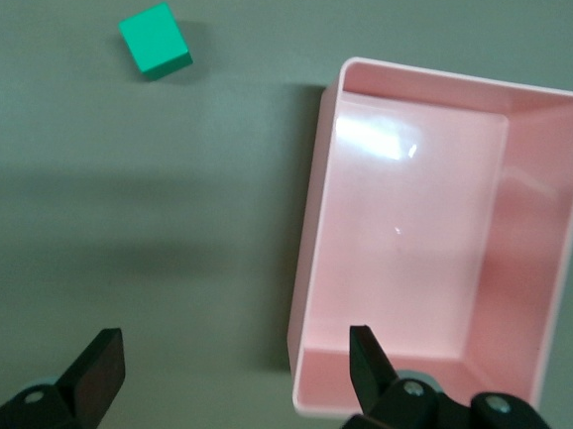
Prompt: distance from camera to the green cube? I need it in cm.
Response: Around 35.0 cm.

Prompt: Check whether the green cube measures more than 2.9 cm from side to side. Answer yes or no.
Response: Yes.

